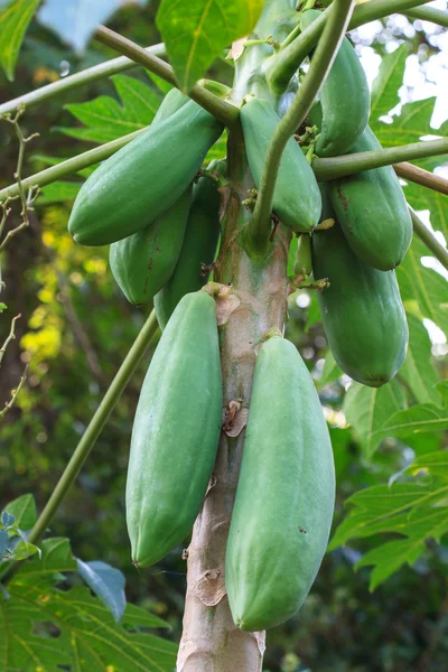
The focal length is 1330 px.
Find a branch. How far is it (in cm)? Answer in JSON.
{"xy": [169, 75], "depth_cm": 133.5}
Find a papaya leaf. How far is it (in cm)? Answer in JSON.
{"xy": [114, 113], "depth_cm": 188.1}
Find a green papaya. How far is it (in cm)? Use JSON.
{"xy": [279, 493], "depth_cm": 115.9}
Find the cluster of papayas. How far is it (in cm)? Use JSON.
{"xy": [189, 337], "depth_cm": 128.5}
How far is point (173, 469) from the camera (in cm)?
119.3
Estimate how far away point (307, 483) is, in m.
1.175
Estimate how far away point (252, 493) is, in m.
1.174
